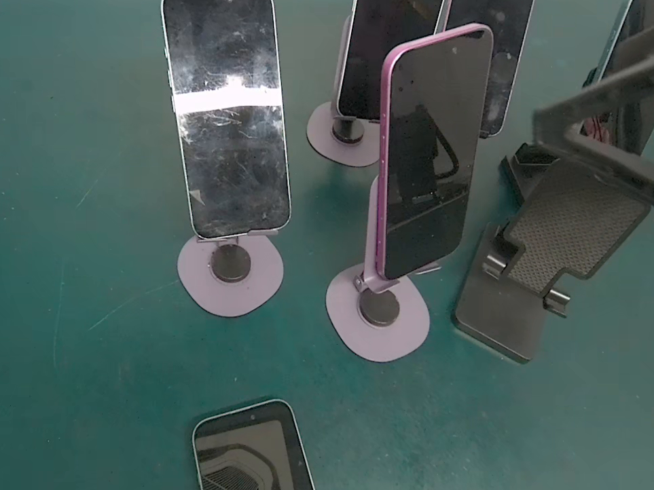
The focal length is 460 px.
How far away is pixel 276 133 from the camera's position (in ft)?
1.02

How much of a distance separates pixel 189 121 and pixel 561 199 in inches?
10.28

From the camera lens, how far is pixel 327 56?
54.8 centimetres

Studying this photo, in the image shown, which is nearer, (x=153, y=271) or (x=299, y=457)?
(x=299, y=457)

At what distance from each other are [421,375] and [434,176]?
0.15 meters

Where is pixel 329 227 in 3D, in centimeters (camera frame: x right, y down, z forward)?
(0.0, -1.5, 41.8)

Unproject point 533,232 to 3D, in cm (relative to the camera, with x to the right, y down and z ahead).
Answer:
(15.2, -0.8, 35.6)

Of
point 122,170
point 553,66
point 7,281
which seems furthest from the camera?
point 553,66

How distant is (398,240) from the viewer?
30.9cm

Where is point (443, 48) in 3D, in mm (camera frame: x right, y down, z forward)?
(60, -97, 255)

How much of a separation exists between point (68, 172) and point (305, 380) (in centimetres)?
27.2

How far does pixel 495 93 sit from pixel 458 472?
11.70 inches

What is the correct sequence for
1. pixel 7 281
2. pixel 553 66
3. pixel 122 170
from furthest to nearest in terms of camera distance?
pixel 553 66 > pixel 122 170 > pixel 7 281

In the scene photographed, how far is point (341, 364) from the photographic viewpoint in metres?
0.35

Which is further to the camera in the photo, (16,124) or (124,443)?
(16,124)

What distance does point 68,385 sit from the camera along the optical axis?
0.986 feet

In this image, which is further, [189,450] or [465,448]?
[465,448]

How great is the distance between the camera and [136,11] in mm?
530

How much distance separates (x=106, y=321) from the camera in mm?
330

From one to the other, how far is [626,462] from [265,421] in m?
0.27

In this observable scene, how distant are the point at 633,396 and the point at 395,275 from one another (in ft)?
0.75

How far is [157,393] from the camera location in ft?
1.02

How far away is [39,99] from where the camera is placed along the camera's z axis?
0.43 metres
